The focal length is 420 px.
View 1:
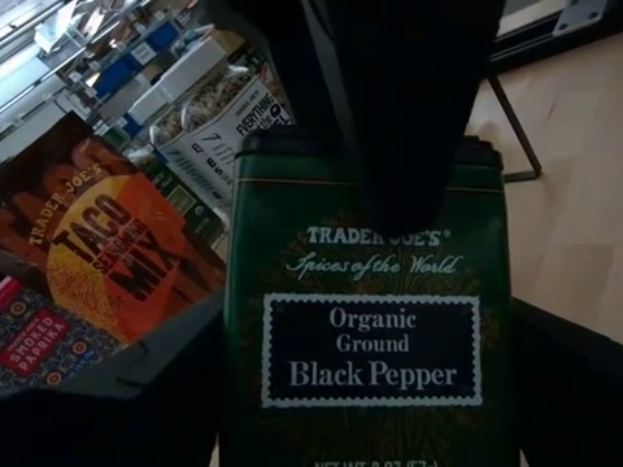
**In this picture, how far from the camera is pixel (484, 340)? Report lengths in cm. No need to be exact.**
Approximately 8 centimeters

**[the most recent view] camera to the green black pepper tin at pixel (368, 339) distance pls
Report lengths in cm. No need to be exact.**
Approximately 8 centimeters

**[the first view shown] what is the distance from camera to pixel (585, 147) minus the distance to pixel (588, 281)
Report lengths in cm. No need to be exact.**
Approximately 9 centimeters

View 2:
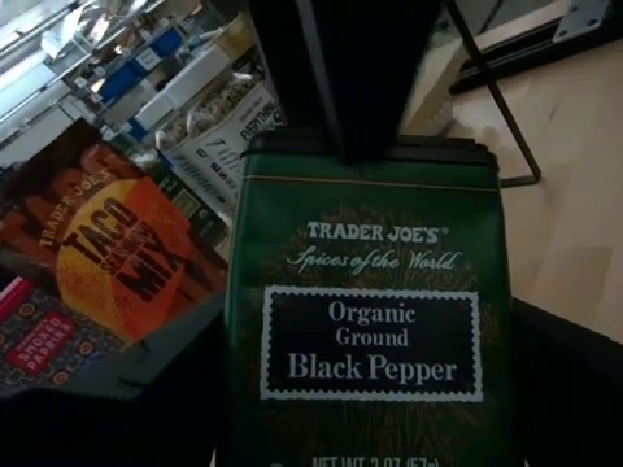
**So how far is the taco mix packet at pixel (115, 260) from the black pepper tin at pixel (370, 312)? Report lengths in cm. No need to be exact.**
Approximately 18 centimeters

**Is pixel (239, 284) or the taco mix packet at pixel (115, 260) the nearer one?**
Pixel (239, 284)

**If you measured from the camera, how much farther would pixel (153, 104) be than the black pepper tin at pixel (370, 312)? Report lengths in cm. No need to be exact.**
Approximately 22 centimeters

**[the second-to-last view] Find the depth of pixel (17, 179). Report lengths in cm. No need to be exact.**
Approximately 20 centimeters

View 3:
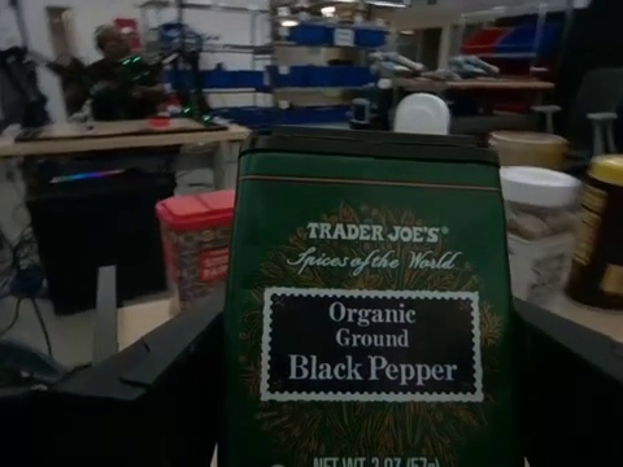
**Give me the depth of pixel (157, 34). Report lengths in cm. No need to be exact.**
Approximately 431 centimeters

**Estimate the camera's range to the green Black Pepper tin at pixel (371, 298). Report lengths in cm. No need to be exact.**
Approximately 8 centimeters

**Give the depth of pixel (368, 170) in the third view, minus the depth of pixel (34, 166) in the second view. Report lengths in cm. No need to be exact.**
-12 centimeters

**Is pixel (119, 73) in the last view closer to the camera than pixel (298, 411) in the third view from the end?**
No

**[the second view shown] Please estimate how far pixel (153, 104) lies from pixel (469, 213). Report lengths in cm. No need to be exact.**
Approximately 28 centimeters

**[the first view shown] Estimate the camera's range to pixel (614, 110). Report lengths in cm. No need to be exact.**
Approximately 37 centimeters

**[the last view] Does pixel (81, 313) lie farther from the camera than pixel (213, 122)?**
No

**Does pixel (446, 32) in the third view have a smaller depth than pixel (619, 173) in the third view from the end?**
No

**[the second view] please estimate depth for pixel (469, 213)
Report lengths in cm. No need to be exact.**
Approximately 9 centimeters

